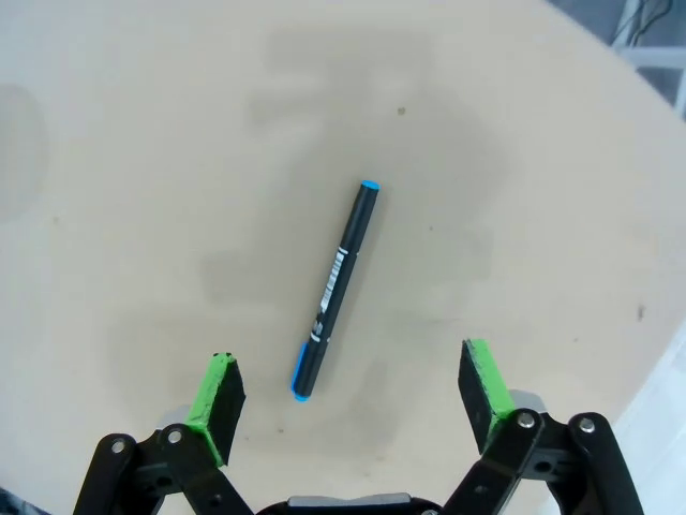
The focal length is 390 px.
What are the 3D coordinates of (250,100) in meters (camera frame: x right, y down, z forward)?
(-0.044, -0.077, 0.167)

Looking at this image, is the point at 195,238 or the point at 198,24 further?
the point at 195,238

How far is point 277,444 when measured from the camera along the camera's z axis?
9.84 inches

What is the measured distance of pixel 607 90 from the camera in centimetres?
17.4

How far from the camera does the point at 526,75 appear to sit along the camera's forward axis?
0.559ft

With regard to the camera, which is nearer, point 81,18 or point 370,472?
point 81,18

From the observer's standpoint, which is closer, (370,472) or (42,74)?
(42,74)

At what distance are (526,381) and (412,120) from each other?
19.5 cm

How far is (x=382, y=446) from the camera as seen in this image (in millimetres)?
259

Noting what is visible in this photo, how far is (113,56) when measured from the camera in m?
0.15

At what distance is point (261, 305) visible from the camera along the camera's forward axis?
0.21 m

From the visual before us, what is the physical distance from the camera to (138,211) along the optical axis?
181 millimetres

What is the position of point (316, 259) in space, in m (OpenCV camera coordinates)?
(-0.014, -0.003, 0.200)

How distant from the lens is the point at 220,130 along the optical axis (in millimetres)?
171

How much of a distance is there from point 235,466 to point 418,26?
30.7cm

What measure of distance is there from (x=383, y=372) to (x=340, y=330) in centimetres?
4.2

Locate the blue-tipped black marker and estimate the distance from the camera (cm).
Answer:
[338,288], 19.8 cm

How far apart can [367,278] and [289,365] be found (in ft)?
0.23
